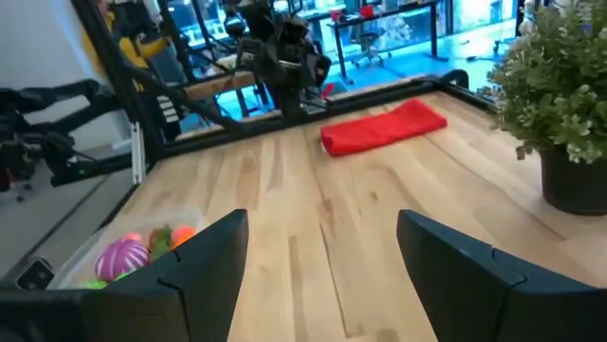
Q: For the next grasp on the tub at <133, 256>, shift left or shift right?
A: left
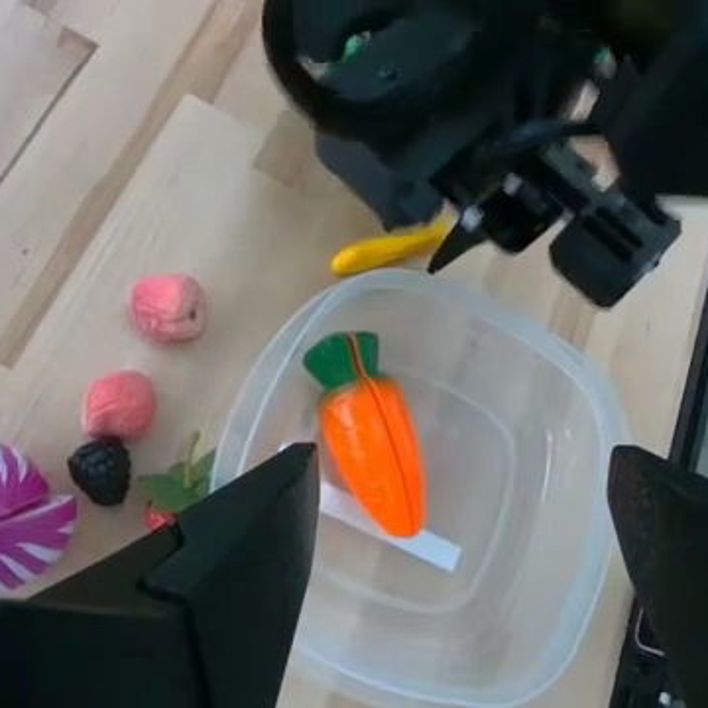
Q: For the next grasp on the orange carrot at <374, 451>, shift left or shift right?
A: left
